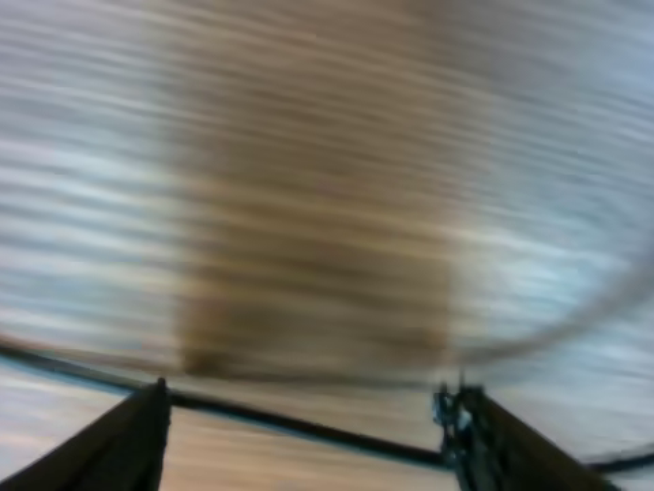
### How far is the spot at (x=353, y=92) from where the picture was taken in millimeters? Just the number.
62

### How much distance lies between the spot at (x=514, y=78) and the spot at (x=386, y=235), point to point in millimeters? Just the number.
31

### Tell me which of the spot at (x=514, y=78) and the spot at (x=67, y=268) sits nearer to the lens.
spot at (x=514, y=78)

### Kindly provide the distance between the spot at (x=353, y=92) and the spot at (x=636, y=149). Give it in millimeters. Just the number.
44

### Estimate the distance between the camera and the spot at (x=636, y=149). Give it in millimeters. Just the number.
68

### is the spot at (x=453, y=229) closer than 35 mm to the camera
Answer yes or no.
No

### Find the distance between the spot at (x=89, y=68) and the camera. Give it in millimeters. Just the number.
60

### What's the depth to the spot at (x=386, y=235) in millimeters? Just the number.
78

